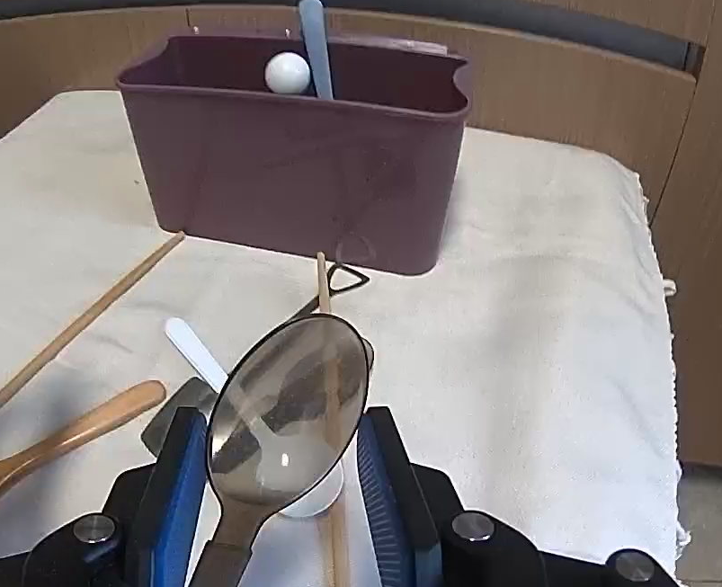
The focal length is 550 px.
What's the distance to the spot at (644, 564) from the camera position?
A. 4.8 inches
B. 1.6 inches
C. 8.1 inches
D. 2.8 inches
D.
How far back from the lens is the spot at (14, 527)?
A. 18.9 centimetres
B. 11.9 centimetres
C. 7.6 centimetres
A.
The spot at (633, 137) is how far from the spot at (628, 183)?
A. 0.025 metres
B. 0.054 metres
B.
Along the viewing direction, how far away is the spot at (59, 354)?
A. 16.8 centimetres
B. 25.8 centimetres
B.
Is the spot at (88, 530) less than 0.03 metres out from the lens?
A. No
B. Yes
A.
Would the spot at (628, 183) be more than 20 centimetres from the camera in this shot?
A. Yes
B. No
A.
